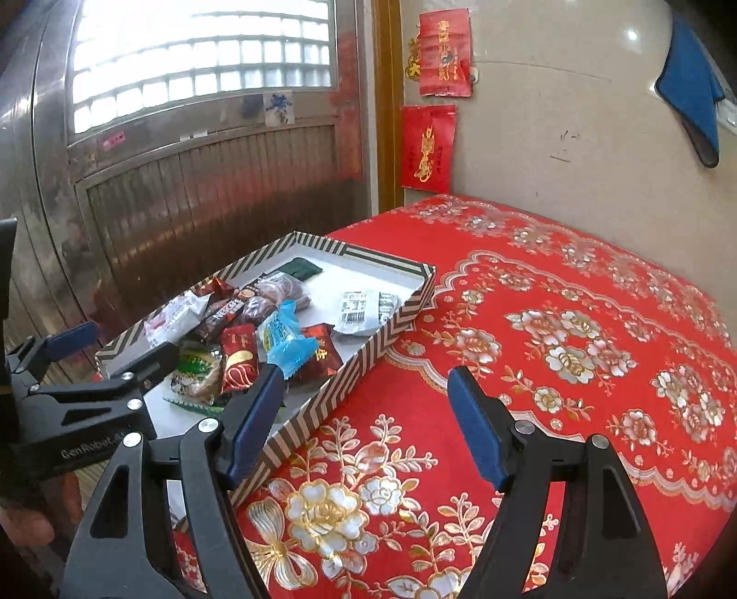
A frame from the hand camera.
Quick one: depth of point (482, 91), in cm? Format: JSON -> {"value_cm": 52.7}
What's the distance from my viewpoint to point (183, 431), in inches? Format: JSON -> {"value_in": 7.0}
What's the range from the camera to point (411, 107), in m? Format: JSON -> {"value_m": 0.675}
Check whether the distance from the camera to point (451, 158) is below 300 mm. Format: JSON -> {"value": false}
